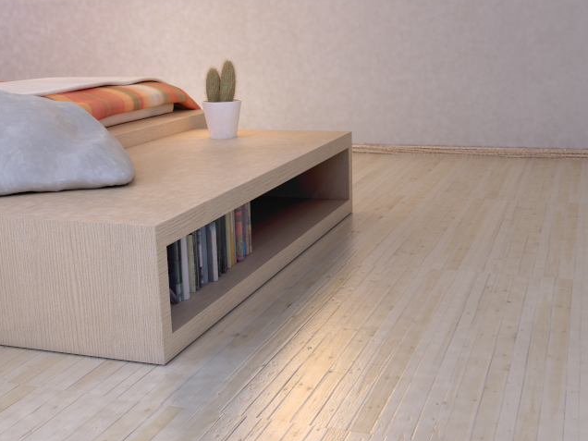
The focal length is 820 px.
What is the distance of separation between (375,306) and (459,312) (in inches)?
8.2

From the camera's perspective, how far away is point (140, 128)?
2843 millimetres

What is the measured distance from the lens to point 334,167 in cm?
304

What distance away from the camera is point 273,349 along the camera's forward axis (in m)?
1.81

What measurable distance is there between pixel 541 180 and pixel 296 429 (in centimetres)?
246

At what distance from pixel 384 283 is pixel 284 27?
2.56 m

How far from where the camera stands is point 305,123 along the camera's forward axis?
179 inches

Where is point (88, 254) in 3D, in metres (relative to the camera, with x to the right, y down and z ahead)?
(-0.44, 0.07, 1.73)

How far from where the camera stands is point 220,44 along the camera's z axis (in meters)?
4.62

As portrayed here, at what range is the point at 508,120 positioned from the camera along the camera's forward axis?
419cm

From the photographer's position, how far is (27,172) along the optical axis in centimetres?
200

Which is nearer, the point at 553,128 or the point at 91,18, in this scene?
the point at 553,128

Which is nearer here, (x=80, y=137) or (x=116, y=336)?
(x=116, y=336)

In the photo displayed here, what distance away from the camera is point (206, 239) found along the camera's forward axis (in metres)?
2.09

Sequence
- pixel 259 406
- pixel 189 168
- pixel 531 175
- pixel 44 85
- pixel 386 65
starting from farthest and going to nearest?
pixel 386 65 → pixel 531 175 → pixel 44 85 → pixel 189 168 → pixel 259 406

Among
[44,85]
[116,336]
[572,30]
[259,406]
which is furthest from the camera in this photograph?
[572,30]

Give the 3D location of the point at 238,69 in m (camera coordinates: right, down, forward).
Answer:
(-0.31, -0.85, 4.62)

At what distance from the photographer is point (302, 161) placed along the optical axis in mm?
2518

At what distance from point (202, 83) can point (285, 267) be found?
2.52 meters

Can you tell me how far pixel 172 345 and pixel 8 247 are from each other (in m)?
0.42

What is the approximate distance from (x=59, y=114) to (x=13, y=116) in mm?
141

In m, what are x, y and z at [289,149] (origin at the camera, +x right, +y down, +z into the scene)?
(-0.01, -0.23, 2.64)

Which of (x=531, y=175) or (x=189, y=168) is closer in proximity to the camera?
(x=189, y=168)
